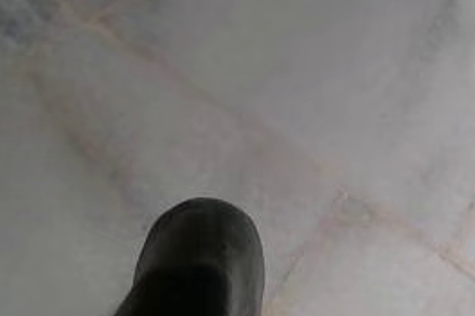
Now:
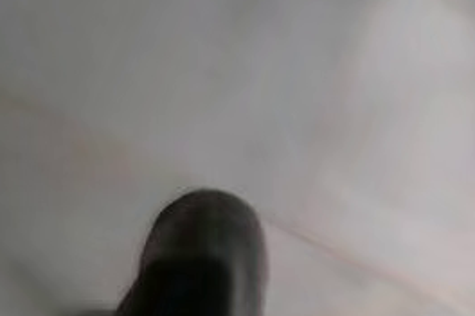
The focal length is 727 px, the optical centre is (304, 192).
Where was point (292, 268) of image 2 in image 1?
[445, 296]
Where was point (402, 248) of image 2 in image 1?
out of view
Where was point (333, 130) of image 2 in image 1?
out of view
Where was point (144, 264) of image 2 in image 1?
on the gripper
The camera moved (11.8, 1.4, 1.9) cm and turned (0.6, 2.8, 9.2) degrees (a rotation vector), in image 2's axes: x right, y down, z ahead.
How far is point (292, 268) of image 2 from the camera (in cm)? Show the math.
Same point in image 1: (445, 296)
Lens distortion: small
With the camera's turn undone = (445, 296) rotated by (-0.6, -2.8, -9.2) degrees = (424, 282)
Parallax in x = 424 - 292 = 132 px
Pixels from centre = 424 - 304 = 120 px
Depth = (focal length * move right - pixels from centre * move ahead) / parallax = (727 * 11.8 - 120 * 1.9) / 132 = (8578.6 - 228) / 132 = 8350.6 / 132 = 63.3 cm
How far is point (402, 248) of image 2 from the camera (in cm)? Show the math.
Same point in image 1: out of view, so can't triangulate
Estimated depth: about 64.7 cm
